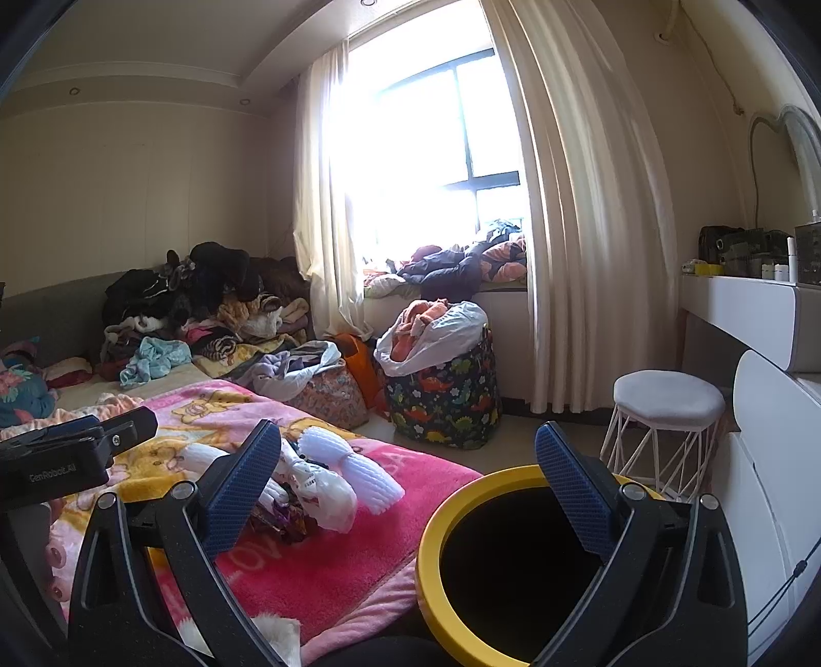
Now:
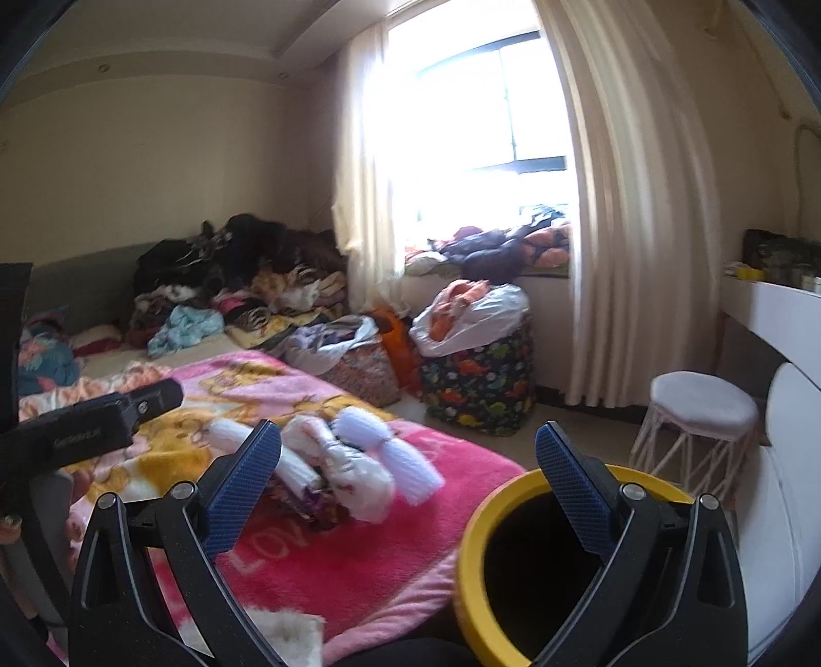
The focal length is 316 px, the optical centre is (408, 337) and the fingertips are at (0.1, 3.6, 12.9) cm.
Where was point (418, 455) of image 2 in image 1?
[378, 468]
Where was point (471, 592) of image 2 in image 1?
[429, 590]
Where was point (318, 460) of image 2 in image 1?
[285, 477]
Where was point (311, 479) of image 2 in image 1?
[279, 494]
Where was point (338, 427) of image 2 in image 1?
[303, 446]
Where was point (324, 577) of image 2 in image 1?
[298, 585]
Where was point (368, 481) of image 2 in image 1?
[330, 493]
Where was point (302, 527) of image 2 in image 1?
[276, 541]
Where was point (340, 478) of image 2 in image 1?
[305, 491]
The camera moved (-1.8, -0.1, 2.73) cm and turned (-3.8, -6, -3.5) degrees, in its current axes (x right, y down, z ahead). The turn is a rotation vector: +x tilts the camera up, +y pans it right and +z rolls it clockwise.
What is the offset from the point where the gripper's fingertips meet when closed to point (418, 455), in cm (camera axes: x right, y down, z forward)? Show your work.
Match in image 1: (378, 468)
Lens distortion: too large to triangulate
Estimated depth ≈ 32.5 cm
Right of the camera ≈ 1.1 cm
Down from the camera ≈ 12.8 cm
From the fingertips = (right, down, depth) - fingertips = (1.1, 12.8, 32.5) - (0.1, 3.6, 12.9) = (1.0, 9.2, 19.6) cm
Is that point where the fingertips would close? no
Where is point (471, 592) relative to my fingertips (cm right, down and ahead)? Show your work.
Match in image 1: (429, 590)
Lens distortion: too large to triangulate
Estimated depth ≈ 15.6 cm
Right of the camera ≈ 4.2 cm
Down from the camera ≈ 17.1 cm
From the fingertips = (right, down, depth) - fingertips = (4.2, 17.1, 15.6) - (0.1, 3.6, 12.9) = (4.1, 13.5, 2.7) cm
Is that point where the fingertips would close? no
